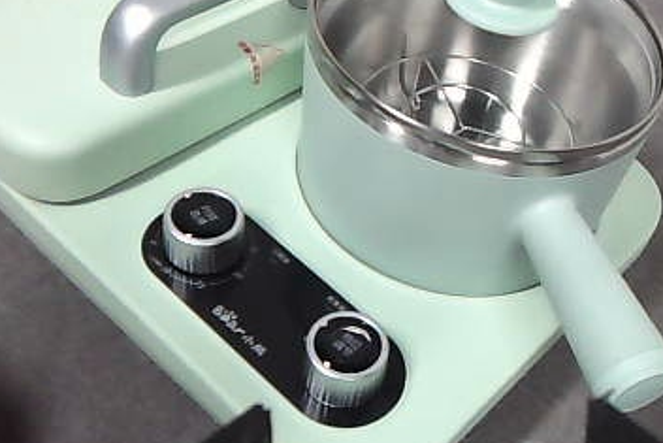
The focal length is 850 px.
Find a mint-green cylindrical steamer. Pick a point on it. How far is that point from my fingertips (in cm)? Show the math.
Where the fingertips would meet: at (434, 431), depth ≈ 12.3 cm
Mint-green cylindrical steamer: at (507, 164), depth ≈ 31.9 cm
Forward = object depth − fingertip depth = 31.9 − 12.3 = 19.6 cm
Right of the fingertips ≈ 2.9 cm
Down from the fingertips ≈ -5.3 cm
Total distance = √(forward² + right² + down²) = √(19.6² + 2.9² + (-5.3)²) = 20.5 cm
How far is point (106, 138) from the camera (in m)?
0.362
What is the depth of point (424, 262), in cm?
36.4
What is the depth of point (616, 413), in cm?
11.5
